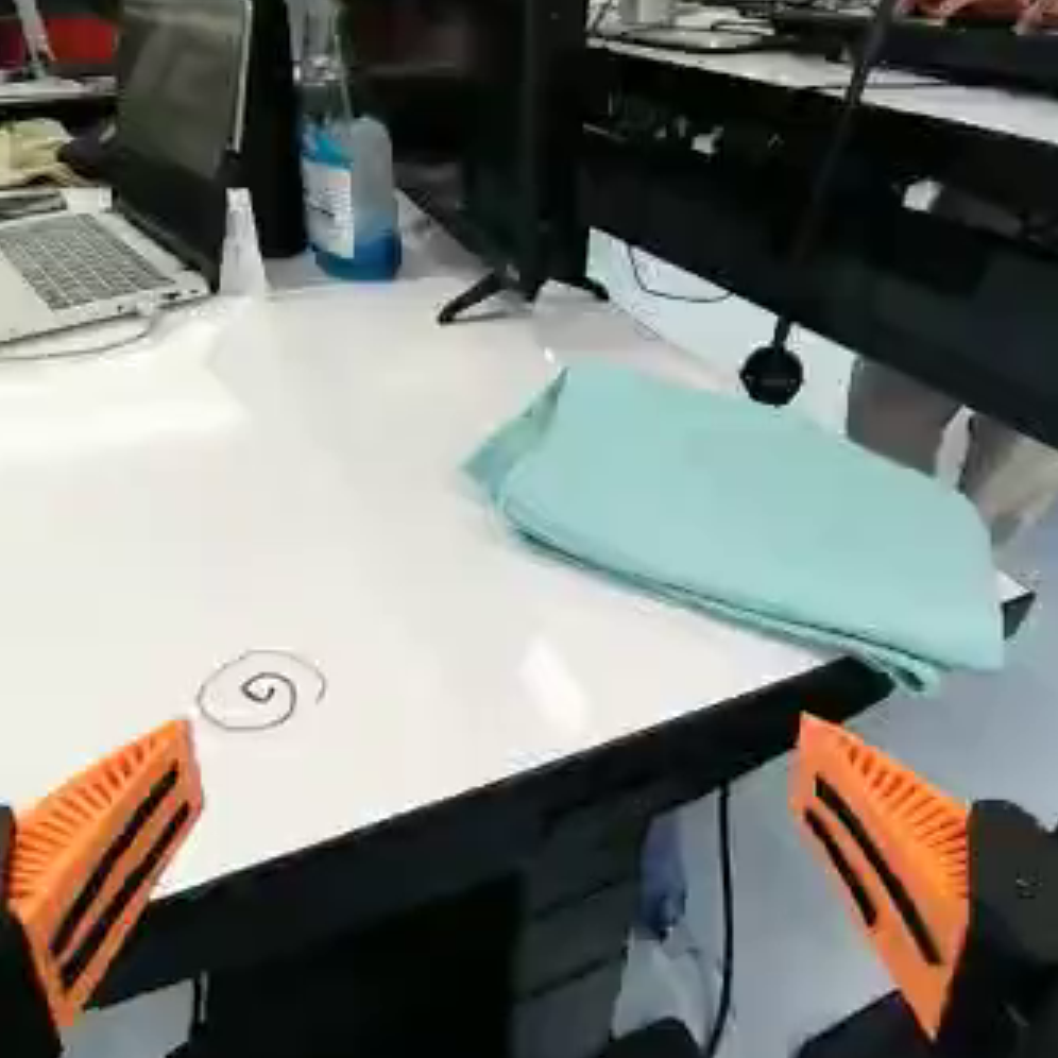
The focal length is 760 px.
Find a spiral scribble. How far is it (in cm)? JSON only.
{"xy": [262, 696], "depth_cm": 31.9}
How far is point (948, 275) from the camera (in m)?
0.508
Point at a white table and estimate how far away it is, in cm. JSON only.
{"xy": [74, 546], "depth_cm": 39.3}
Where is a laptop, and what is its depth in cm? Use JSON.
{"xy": [87, 231], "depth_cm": 76.5}
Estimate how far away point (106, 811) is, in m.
0.140
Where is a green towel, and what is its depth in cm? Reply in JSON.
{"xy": [747, 517], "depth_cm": 39.3}
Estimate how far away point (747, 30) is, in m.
0.725
